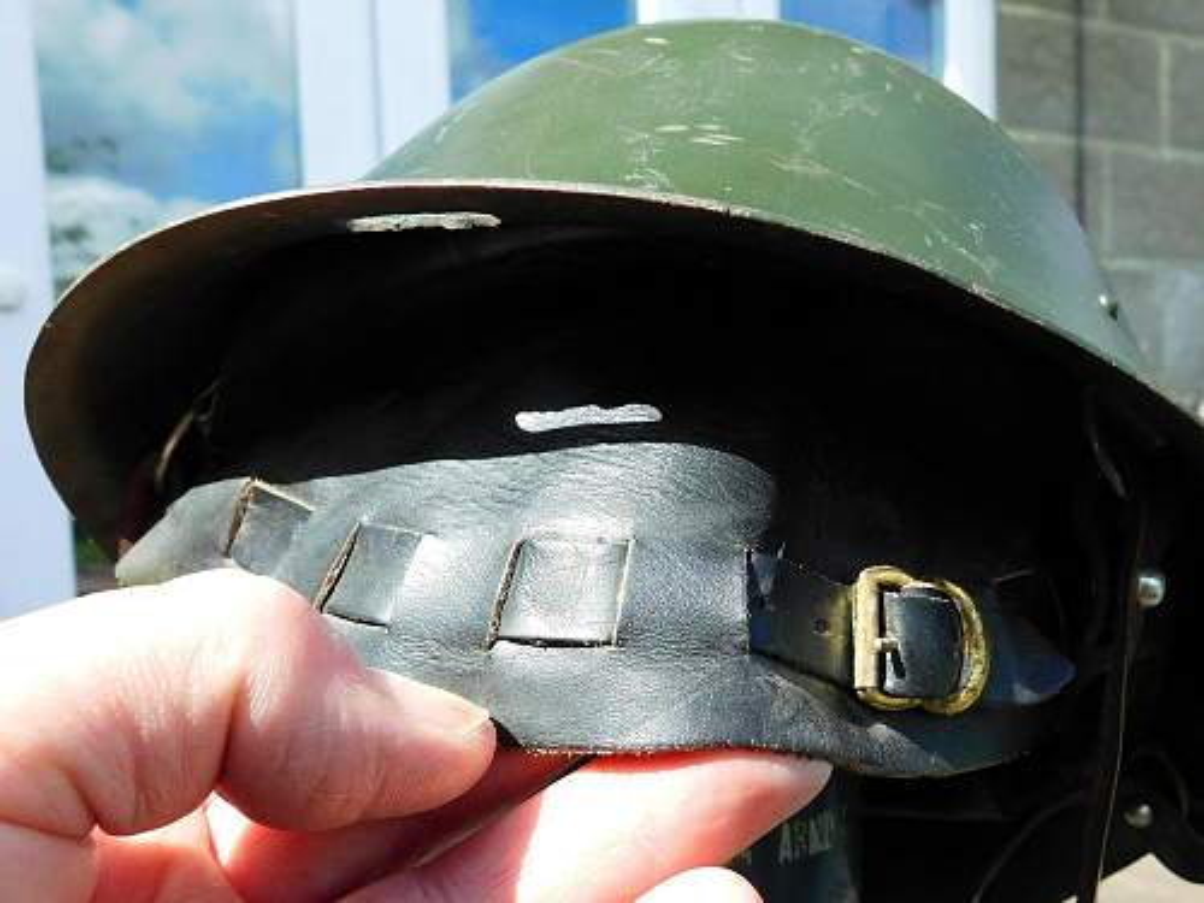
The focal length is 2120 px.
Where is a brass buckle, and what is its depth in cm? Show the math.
Pixel: (884, 644)
Endpoints: (853, 600), (981, 694)
Size in pixels = sqrt((981 - 853)**2 + (694 - 600)**2) = 159 px
Physical size ~ 2.3 cm
Distance from the camera = focal length * physical size / size in pixels = 2120 * 2.3 / 159 = 30.7 cm
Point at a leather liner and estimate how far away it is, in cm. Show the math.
Pixel: (595, 603)
Endpoints: (169, 509), (1051, 711)
Size in pixels = sqrt((1051 - 169)**2 + (711 - 509)**2) = 905 px
Physical size ~ 13.1 cm
Distance from the camera = focal length * physical size / size in pixels = 2120 * 13.1 / 905 = 30.7 cm
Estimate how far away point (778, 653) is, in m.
0.301
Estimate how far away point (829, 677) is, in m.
0.305
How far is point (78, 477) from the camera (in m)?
0.421
